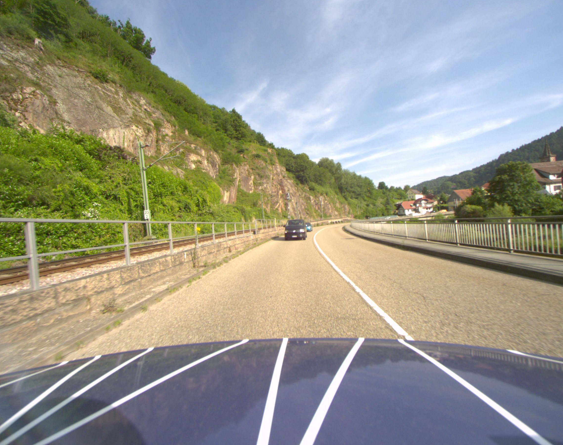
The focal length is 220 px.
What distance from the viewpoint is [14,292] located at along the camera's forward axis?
17.5ft

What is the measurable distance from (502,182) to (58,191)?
229ft

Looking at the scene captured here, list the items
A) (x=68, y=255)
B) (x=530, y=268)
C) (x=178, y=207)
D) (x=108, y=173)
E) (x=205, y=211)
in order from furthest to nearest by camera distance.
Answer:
(x=205, y=211)
(x=178, y=207)
(x=108, y=173)
(x=68, y=255)
(x=530, y=268)

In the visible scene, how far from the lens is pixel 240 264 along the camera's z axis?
31.7 ft

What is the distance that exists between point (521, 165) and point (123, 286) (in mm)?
65935

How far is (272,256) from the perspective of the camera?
38.5ft

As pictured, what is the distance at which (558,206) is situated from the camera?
3857 cm

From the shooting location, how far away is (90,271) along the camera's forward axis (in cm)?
742

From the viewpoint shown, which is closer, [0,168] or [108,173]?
[0,168]

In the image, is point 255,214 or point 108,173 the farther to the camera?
point 255,214

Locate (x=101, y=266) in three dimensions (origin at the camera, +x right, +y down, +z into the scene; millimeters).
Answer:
(-6306, 1537, 7979)

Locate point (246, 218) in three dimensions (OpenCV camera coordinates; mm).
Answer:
(-6659, -750, 42823)

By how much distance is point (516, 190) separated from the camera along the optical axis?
4366 centimetres

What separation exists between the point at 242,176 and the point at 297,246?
52.3 m

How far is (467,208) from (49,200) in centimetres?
8065

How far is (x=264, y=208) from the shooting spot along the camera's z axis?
55.7 m

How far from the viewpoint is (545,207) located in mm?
40325

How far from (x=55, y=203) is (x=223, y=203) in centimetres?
3411

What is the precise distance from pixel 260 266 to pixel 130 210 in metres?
15.7

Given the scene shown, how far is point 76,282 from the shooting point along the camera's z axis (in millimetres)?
6011

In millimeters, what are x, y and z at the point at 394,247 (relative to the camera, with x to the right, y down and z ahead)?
(6518, 1431, 12754)

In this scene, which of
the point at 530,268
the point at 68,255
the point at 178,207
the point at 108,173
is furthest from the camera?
the point at 178,207

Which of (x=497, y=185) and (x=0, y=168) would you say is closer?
(x=0, y=168)
